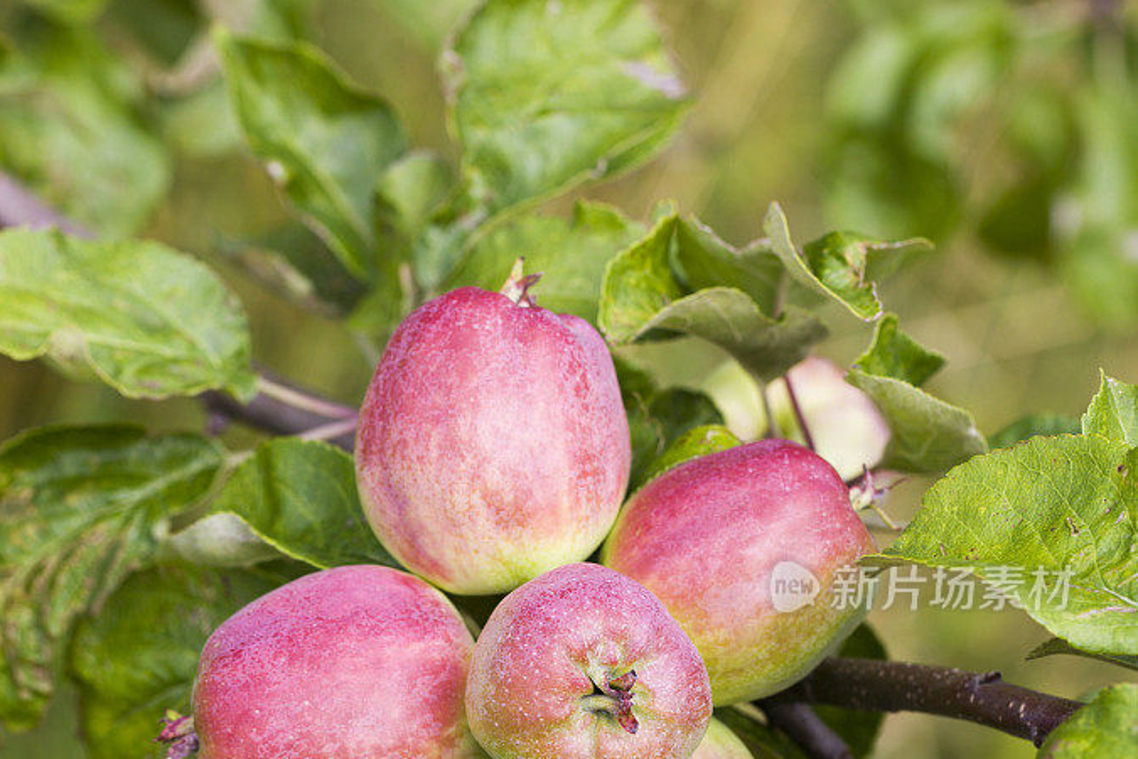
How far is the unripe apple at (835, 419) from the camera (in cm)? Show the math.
Endpoints: (779, 378), (873, 469)
Actual size ≈ 2.6 cm
Size in the image = √((873 − 779)² + (469 − 378)²) = 131 px
Focal length ≈ 3750 px
Depth = focal length × actual size / size in the image = 3750 × 2.6 / 131 = 74.4 cm
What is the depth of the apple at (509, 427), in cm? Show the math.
Endpoints: (517, 261), (515, 587)
Actual size ≈ 5.7 cm
Size in the image = √((517 − 515)² + (587 − 261)²) = 326 px
Depth = focal length × actual size / size in the image = 3750 × 5.7 / 326 = 65.6 cm
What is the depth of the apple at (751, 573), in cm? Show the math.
Endpoints: (657, 475), (813, 670)
Actual size ≈ 4.3 cm
Size in the image = √((813 − 657)² + (670 − 475)²) = 250 px
Depth = focal length × actual size / size in the image = 3750 × 4.3 / 250 = 64.5 cm
